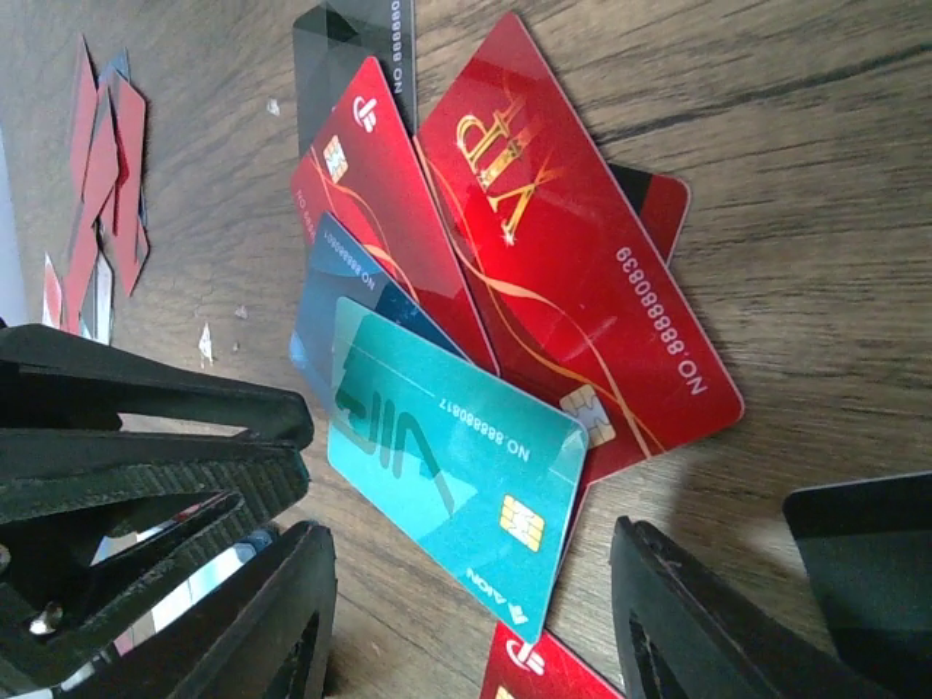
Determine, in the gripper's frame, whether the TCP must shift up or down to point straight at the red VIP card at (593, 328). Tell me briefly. Go up.
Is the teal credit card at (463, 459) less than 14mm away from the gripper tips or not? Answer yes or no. No.
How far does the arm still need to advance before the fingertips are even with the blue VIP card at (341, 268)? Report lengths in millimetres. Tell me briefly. Still 79mm.
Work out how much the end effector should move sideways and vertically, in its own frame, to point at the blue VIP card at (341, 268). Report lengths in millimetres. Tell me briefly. The gripper should go 36mm to the left and 25mm up.
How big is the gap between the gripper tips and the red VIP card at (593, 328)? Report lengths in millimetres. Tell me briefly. It's 45mm.
